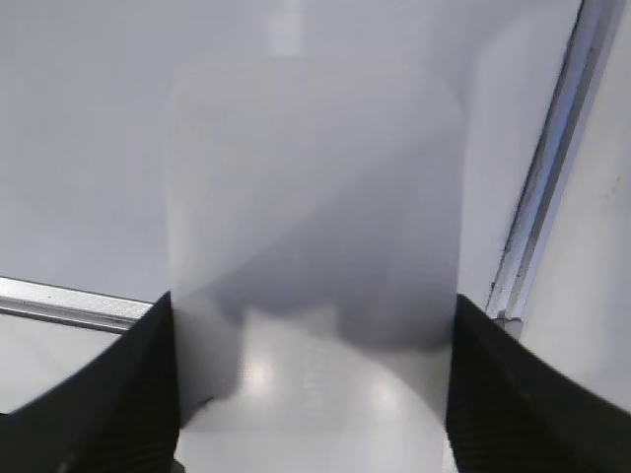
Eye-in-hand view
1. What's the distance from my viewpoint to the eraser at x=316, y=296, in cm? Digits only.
10
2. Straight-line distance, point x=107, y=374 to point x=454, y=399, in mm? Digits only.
71
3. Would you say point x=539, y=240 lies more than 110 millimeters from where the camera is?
Yes
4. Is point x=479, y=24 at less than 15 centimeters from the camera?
No
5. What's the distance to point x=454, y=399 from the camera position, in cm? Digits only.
11
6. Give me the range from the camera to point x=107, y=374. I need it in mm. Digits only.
81
